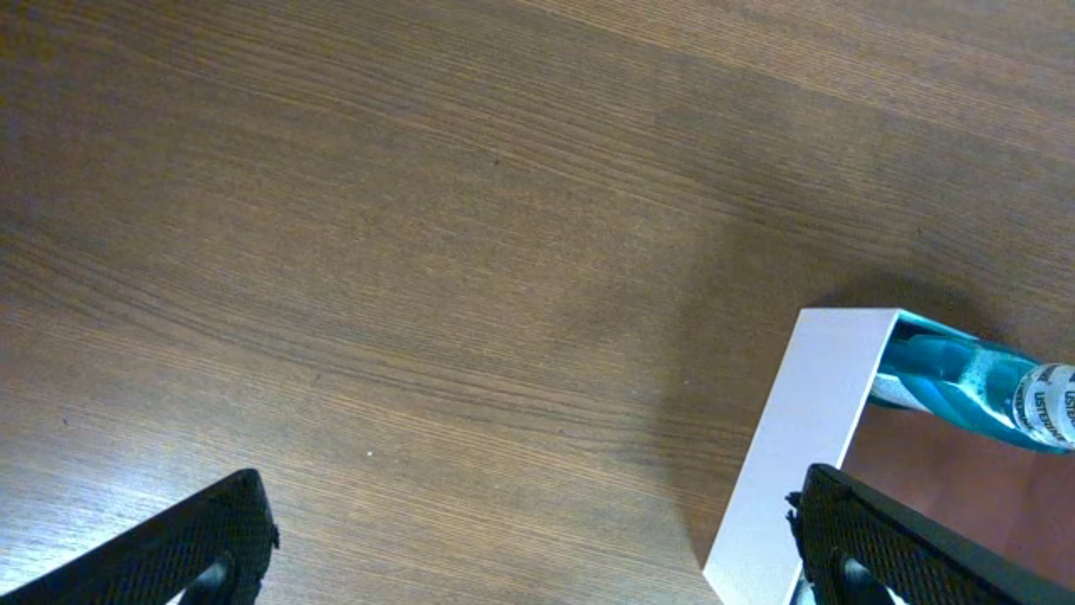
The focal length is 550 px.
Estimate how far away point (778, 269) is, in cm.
36.7
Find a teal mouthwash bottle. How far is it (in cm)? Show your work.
Pixel: (953, 377)
Opposite edges: (970, 428), (993, 344)
Apparent span = √((993 - 970)² + (428 - 344)²) = 87 px
Real span ≈ 3.9 cm
Depth = focal length × real span / apparent span = 550 × 3.9 / 87 = 24.7 cm
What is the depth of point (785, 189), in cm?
36.9
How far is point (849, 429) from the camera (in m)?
0.27
